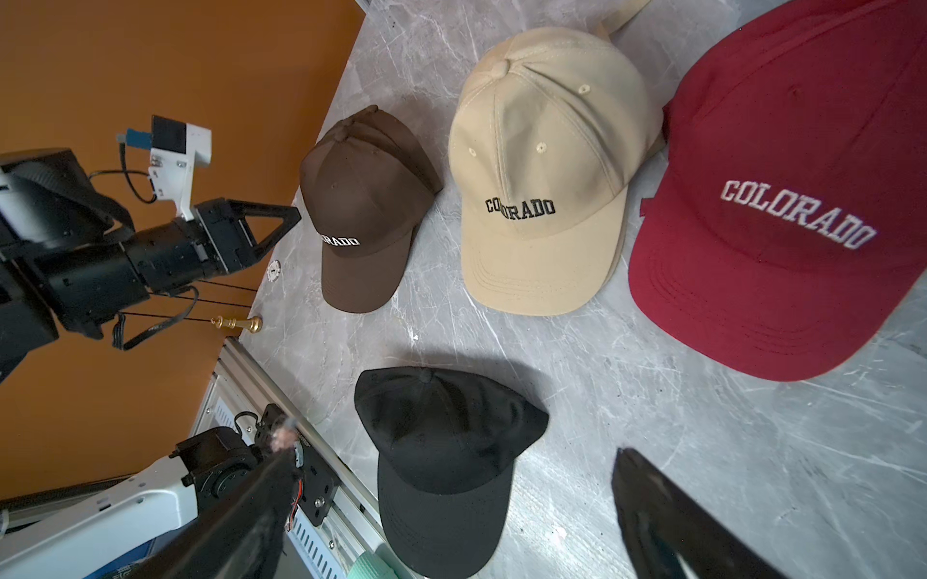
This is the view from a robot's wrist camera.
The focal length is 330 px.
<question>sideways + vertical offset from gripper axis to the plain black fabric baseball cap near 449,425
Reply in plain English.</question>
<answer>To line the gripper up with the plain black fabric baseball cap near 449,425 in its own frame, it should move 0.01 m to the left and 0.16 m down.</answer>
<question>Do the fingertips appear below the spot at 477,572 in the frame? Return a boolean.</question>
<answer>False.</answer>
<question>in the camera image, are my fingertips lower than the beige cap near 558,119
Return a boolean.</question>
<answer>True.</answer>
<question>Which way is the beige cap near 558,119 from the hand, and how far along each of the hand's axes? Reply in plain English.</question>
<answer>The end effector reaches the beige cap near 558,119 with its fingertips after moving 0.09 m to the right, 0.08 m up and 0.24 m forward.</answer>
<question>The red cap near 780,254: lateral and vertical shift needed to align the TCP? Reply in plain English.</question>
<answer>In its own frame, the gripper should go toward the red cap near 780,254 by 0.22 m to the right and 0.01 m up.</answer>
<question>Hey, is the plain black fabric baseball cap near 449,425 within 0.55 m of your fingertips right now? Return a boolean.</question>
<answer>true</answer>
